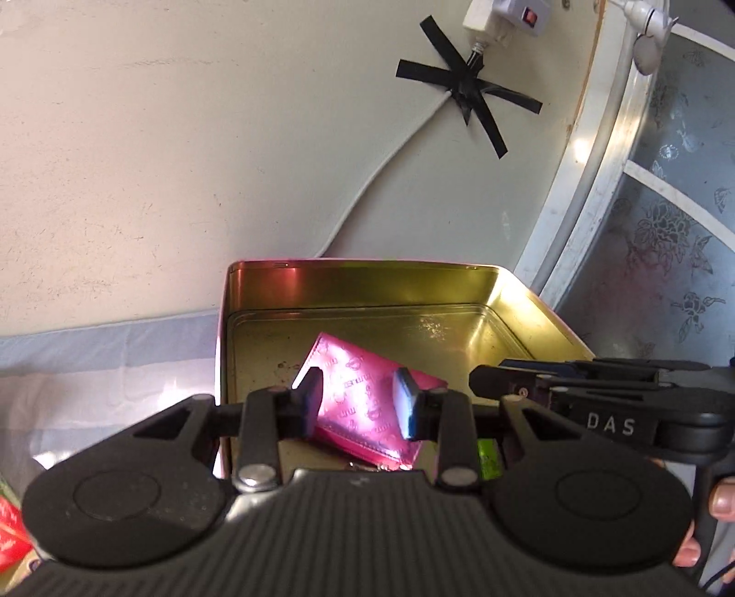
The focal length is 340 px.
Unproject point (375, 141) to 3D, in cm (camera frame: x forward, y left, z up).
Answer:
(29.6, -1.6, 14.4)

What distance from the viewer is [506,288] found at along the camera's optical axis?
36.5cm

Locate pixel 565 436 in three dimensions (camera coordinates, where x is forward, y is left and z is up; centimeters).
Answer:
(6.9, -5.2, -3.5)

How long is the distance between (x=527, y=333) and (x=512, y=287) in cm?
5.4

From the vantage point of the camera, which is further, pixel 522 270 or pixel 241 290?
pixel 522 270

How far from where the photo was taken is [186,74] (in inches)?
7.37

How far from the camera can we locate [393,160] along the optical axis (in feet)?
1.044

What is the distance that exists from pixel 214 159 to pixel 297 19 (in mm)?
131

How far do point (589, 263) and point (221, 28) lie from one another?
590 mm

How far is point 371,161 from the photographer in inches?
12.14

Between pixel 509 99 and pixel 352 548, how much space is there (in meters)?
0.433

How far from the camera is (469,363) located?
1.074ft

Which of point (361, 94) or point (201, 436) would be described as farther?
point (361, 94)

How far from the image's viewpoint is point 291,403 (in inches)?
4.18

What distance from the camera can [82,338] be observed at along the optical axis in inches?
9.51

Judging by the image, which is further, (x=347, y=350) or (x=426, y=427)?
(x=347, y=350)

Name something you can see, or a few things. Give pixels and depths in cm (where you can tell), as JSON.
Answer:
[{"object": "patterned glass door", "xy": [666, 230]}, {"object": "open gold-lined biscuit tin", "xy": [368, 280], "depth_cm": 33.2}, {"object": "taped cable", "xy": [464, 87]}, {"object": "pale cloth", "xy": [115, 358], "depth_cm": 23.7}, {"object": "shiny pink wallet", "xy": [363, 404], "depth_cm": 21.6}]

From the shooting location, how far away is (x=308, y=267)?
0.986 ft
